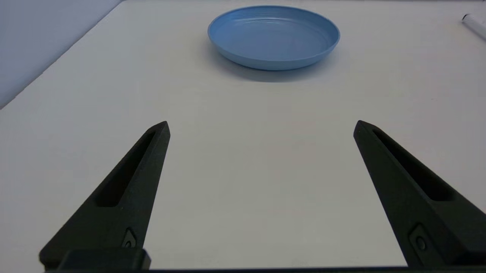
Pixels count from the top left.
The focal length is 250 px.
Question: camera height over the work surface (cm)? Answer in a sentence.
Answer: The camera is at 18.1cm.

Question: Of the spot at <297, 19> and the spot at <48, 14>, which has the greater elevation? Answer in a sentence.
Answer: It's the spot at <48, 14>.

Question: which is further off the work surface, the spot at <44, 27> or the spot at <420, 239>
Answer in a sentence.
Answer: The spot at <420, 239> is higher.

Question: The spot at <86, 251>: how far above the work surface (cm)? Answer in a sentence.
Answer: It's 12.2cm up.

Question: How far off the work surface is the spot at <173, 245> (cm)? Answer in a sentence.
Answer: Its height is 0.0cm.

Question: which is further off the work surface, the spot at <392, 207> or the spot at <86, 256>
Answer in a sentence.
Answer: It's the spot at <86, 256>.

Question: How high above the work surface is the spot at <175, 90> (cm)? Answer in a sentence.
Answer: It's 0.0cm up.

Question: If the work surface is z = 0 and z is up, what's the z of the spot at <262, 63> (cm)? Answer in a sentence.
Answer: It's 2.4cm up.

